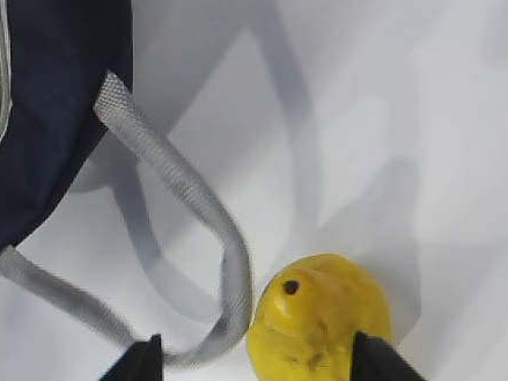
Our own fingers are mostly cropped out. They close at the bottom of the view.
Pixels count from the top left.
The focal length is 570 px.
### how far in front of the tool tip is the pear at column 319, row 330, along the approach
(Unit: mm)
107 millimetres

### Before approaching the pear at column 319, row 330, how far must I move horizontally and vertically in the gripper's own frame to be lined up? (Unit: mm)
31 millimetres to the right / 56 millimetres down

